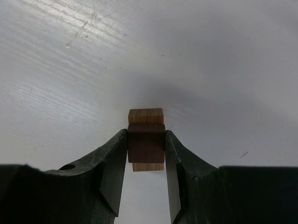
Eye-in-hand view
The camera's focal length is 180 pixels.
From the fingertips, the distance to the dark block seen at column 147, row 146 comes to 1.4 cm.
